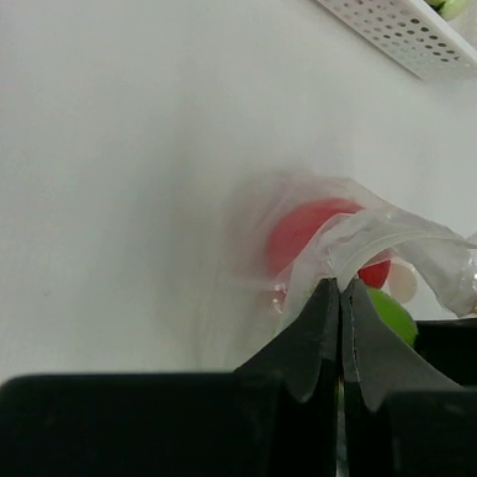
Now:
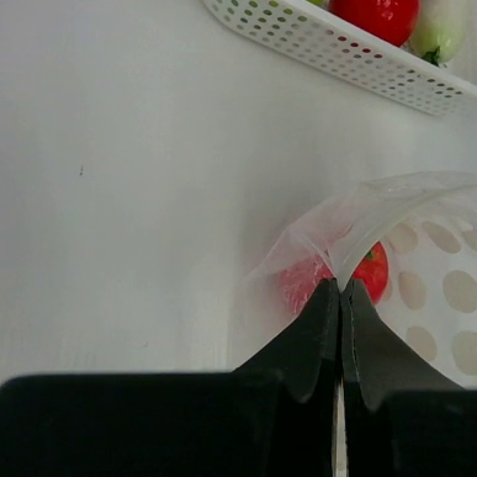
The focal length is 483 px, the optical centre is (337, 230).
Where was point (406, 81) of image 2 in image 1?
[405, 32]
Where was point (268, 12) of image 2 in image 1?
out of view
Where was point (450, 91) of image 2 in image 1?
[449, 55]
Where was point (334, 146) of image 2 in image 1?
[311, 90]
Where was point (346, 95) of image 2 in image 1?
[334, 34]
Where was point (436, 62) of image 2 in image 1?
[438, 19]
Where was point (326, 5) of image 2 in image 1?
out of view
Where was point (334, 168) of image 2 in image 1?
[307, 116]
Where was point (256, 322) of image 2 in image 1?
[192, 282]
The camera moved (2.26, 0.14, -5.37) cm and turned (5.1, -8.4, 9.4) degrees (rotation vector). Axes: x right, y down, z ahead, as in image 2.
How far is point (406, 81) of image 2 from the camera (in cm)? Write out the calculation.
Same point in image 1: (405, 32)
Lens distortion: small
Without the rotation = (405, 32) rotated by (-5.1, 8.4, -9.4) degrees = (445, 62)
Parallax in x = 445 - 406 = 39 px
Pixels from centre = 445 - 337 = 108 px
Depth = (focal length * move right - pixels from centre * move ahead) / parallax = (483 * 2.26 - 108 * (-5.37)) / 39 = (1091.58 - (-579.96)) / 39 = 1671.54 / 39 = 42.9 cm
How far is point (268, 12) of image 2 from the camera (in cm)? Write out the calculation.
Same point in image 1: out of view, so can't triangulate
Estimated depth: about 34.4 cm
